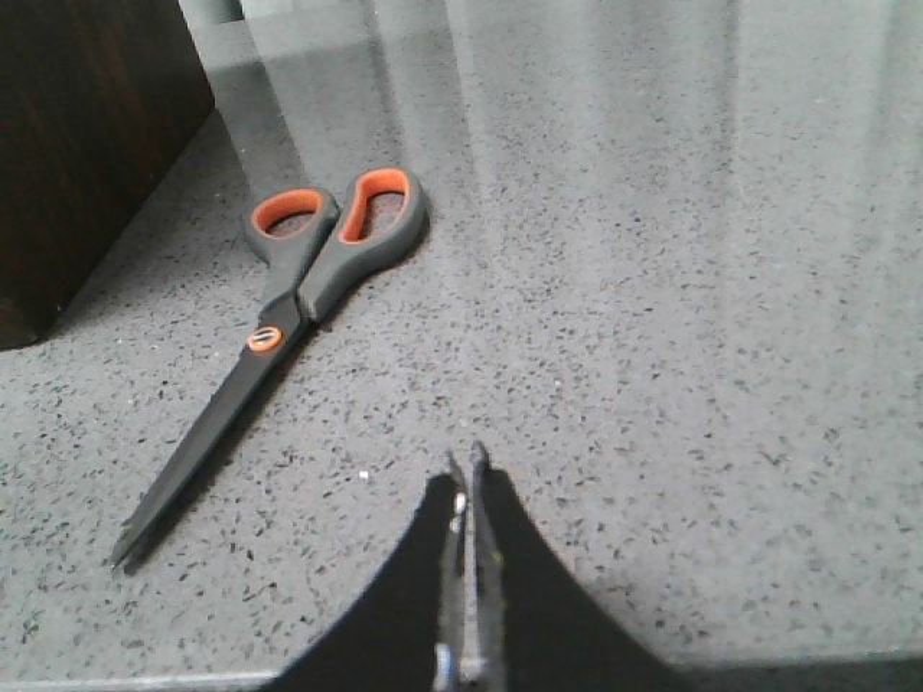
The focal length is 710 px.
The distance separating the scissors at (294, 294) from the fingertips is 16 cm.
